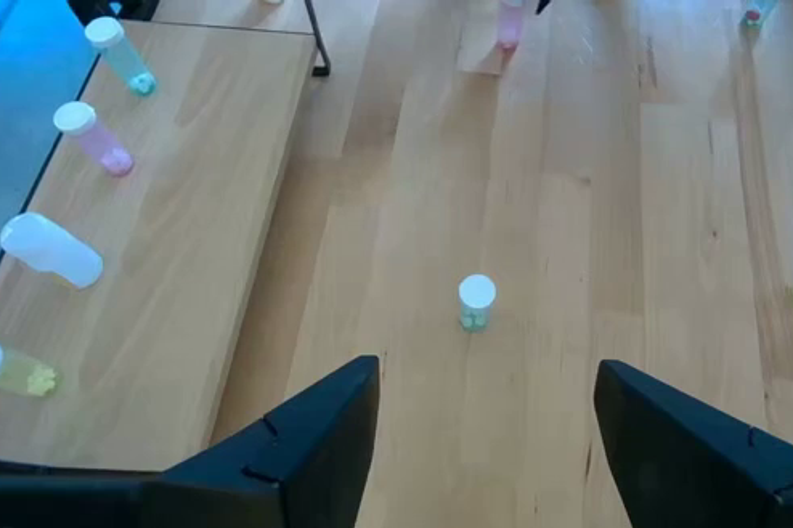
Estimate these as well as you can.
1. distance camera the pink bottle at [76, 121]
~37 centimetres
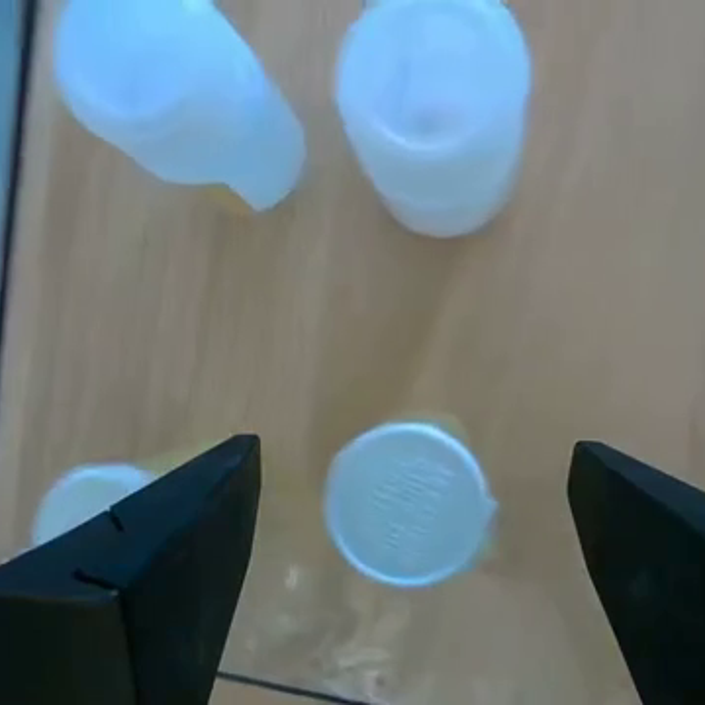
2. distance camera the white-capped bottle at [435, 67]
~10 centimetres
